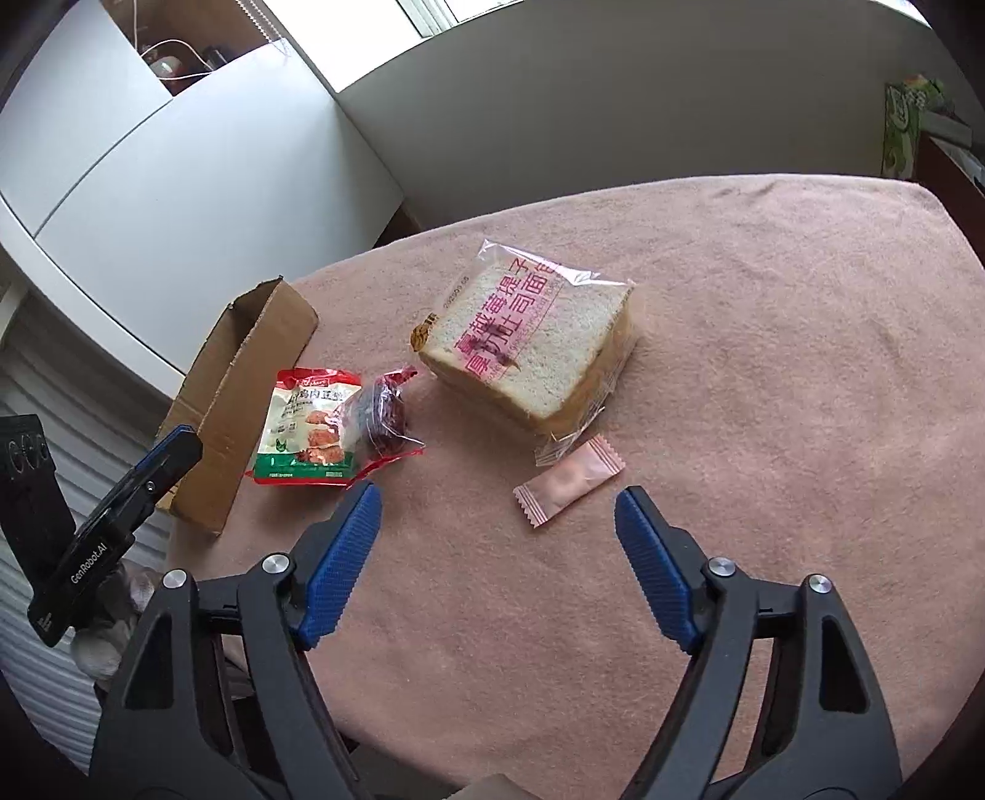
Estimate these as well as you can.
Starting from the centre of the picture, which direction leads toward the pink cloth at (x=795, y=409), right or left?
Right.
If only the right half of the picture were kept, would the part of the pink cloth at (x=795, y=409) be cropped out?
No.
